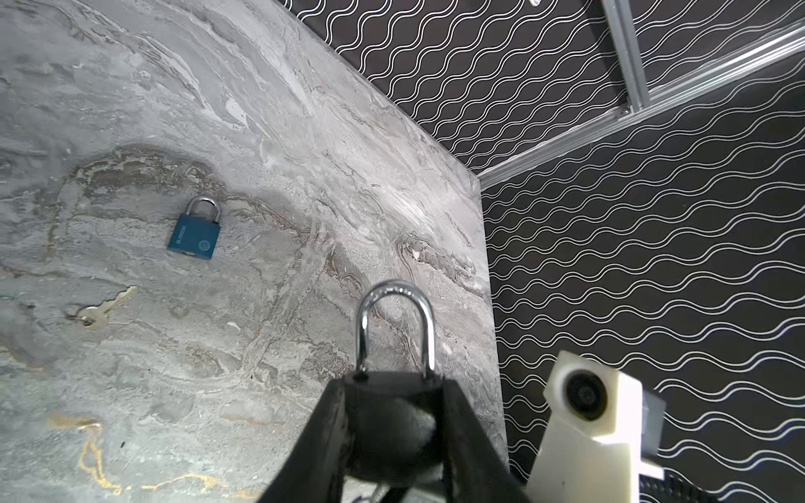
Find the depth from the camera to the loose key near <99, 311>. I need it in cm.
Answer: 23 cm.
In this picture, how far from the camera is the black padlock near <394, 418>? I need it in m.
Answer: 0.08 m.
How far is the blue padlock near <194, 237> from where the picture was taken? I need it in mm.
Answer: 279 mm.
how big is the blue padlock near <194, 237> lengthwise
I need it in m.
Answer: 0.07 m.
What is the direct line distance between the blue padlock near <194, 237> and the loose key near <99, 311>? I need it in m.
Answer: 0.09 m.
